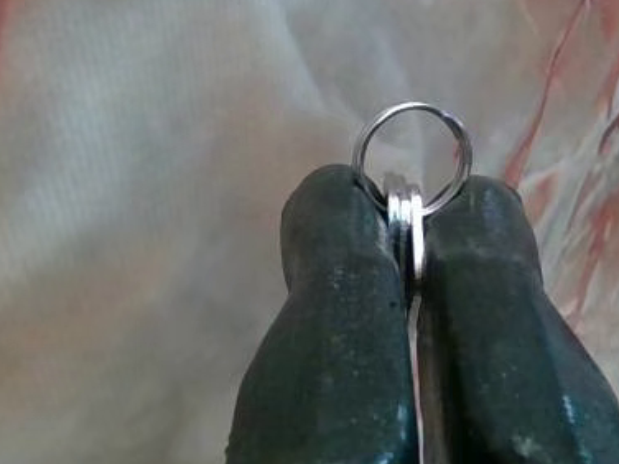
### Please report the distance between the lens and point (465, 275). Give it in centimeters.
The depth is 7.3 centimeters.

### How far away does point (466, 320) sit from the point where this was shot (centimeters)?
6.6 centimeters, roughly.

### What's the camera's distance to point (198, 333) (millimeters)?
137 millimeters.

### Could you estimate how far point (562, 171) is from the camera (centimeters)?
I'd say 24.1 centimeters.

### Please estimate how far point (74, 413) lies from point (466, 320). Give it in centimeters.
About 8.4 centimeters.

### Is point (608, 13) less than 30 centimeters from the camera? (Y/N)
Y

